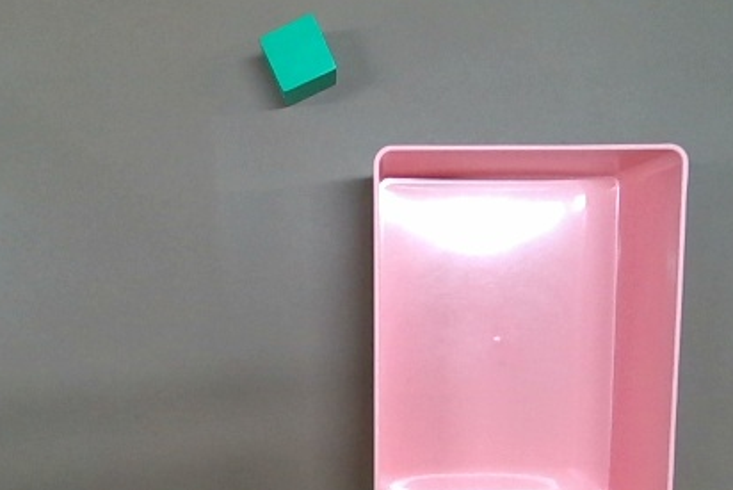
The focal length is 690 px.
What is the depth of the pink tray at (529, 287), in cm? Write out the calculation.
Real size ≈ 25.3 cm
Opposite edges: (377, 349), (677, 347)
Apparent size = sqrt((677 - 377)^2 + (349 - 347)^2) = 300 px
Distance from the camera = focal length * real size / apparent size = 690 * 25.3 / 300 = 58.2 cm
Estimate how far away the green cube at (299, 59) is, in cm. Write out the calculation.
Real size ≈ 4.9 cm
Opposite edges: (272, 71), (328, 47)
Apparent size = sqrt((328 - 272)^2 + (71 - 47)^2) = 61 px
Distance from the camera = focal length * real size / apparent size = 690 * 4.9 / 61 = 55.4 cm
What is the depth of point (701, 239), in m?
0.629
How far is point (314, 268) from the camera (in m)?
0.633
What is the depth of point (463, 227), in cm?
62.7
